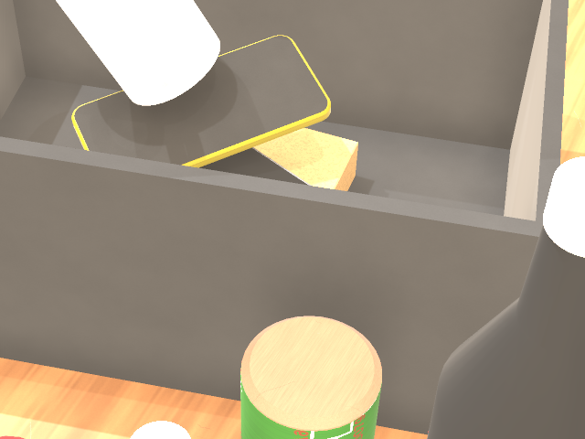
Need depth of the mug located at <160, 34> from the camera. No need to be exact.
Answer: Roughly 69 centimeters
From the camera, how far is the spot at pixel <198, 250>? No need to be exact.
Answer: Roughly 59 centimeters
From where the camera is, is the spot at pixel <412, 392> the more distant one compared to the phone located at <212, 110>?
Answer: No
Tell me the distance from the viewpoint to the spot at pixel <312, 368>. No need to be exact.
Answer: Roughly 54 centimeters
